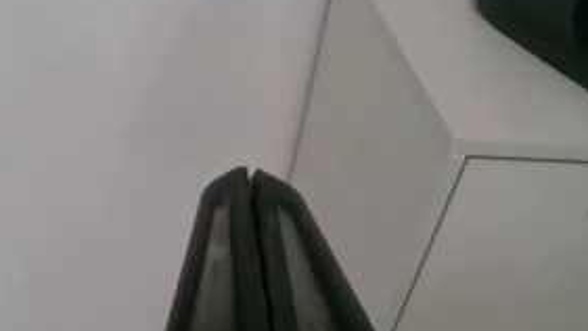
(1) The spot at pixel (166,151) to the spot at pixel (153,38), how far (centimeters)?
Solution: 12.4cm
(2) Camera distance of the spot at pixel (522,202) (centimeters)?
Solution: 38.6cm
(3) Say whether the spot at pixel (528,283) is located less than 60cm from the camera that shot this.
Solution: Yes
